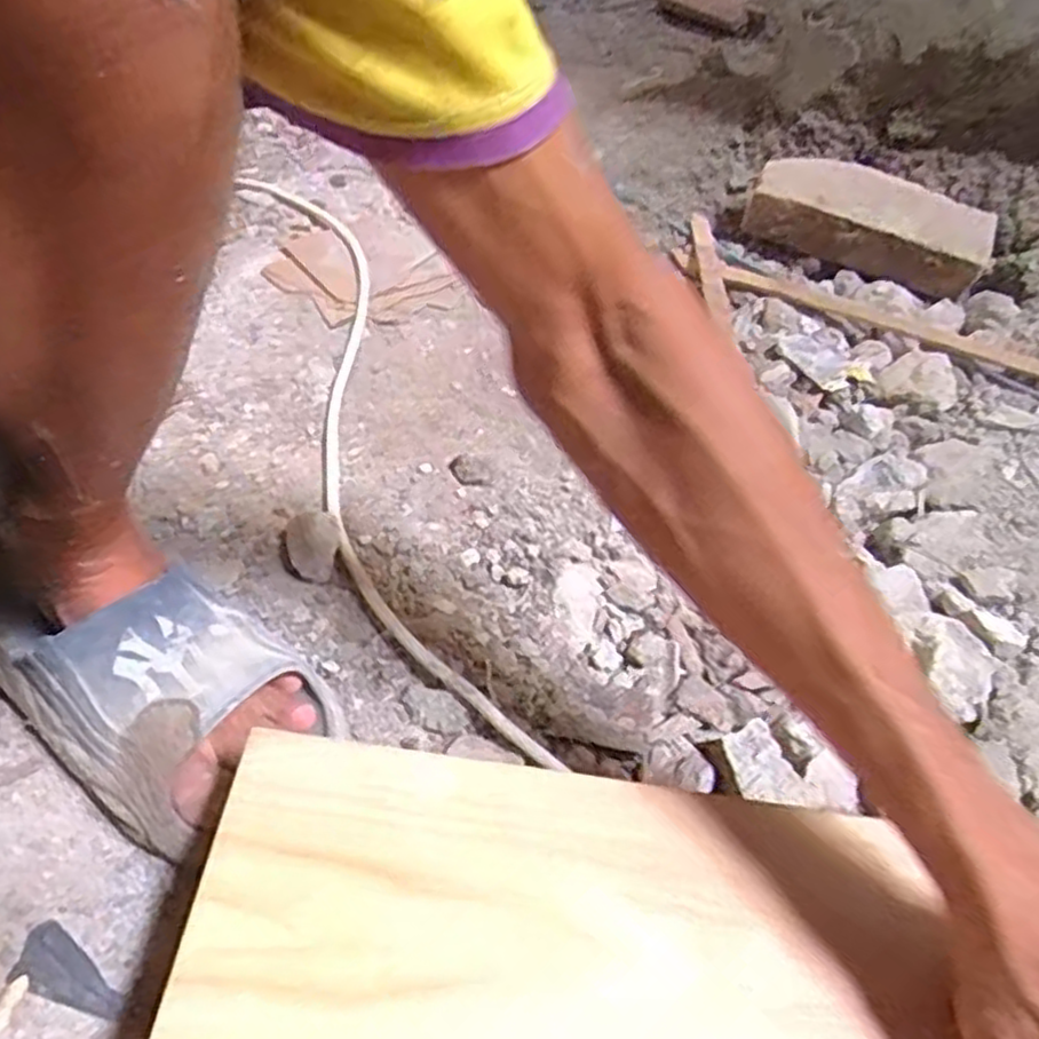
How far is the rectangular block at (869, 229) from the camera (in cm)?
87.7
